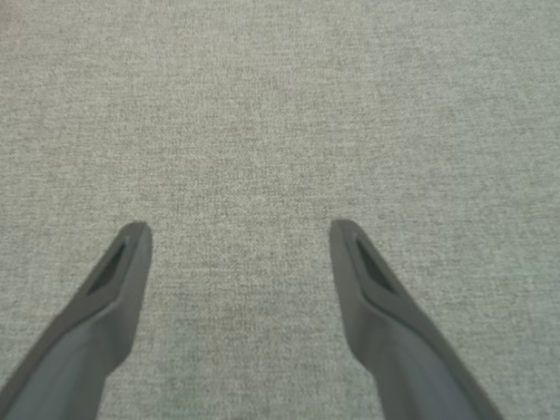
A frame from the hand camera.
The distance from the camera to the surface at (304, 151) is 16 centimetres.
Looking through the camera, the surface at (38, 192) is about 14 centimetres away.
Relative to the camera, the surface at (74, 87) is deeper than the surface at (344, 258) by 7 centimetres.
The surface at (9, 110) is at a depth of 16 centimetres.
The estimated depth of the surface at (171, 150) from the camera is 15 centimetres.
